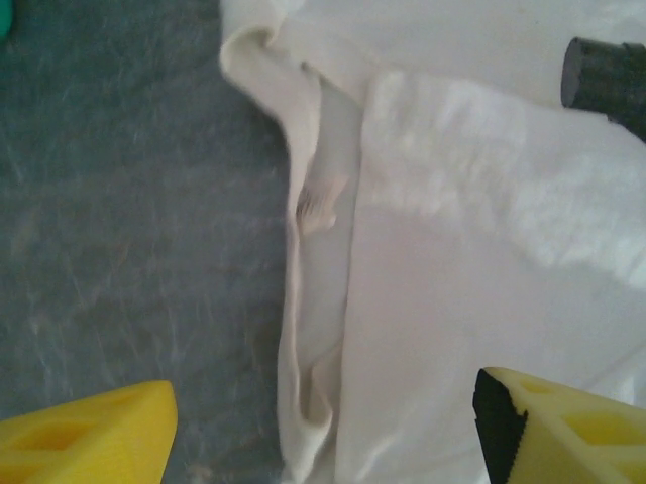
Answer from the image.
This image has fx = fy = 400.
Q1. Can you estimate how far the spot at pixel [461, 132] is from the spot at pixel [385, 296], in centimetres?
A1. 9.0 centimetres

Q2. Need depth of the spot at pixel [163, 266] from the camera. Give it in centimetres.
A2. 19.2 centimetres

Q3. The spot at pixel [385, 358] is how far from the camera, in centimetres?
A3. 18.9 centimetres

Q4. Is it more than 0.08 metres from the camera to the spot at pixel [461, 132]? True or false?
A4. true

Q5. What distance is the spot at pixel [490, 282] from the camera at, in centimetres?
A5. 19.1 centimetres

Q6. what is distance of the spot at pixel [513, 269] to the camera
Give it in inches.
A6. 7.5 inches

